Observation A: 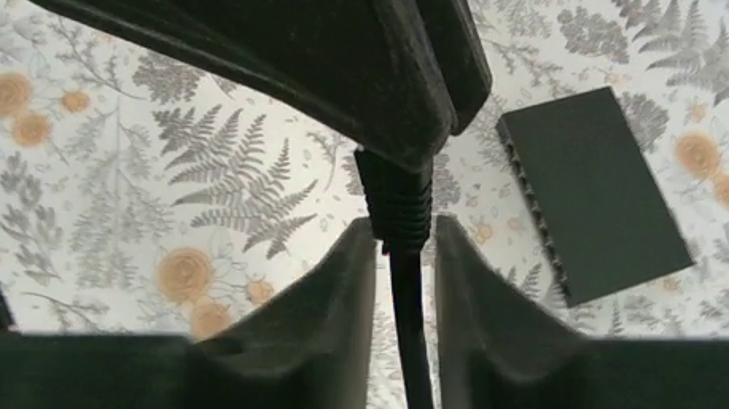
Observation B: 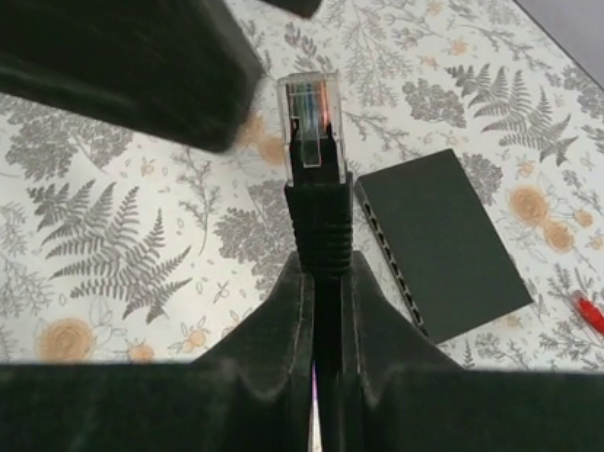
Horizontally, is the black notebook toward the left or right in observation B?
right

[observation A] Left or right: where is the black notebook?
right

